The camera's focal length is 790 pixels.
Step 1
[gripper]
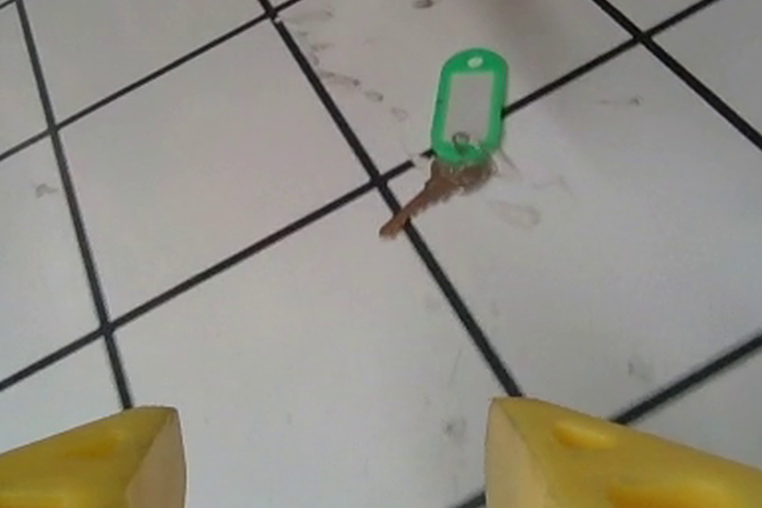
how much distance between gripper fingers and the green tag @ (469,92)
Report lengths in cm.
18.7 cm.

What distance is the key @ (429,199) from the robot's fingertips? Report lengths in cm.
15.7 cm.

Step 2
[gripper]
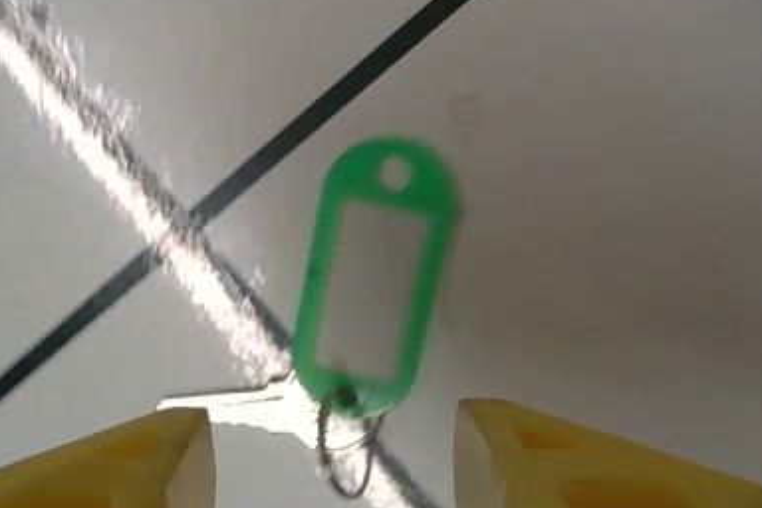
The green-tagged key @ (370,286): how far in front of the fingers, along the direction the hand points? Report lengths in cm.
4.3 cm.

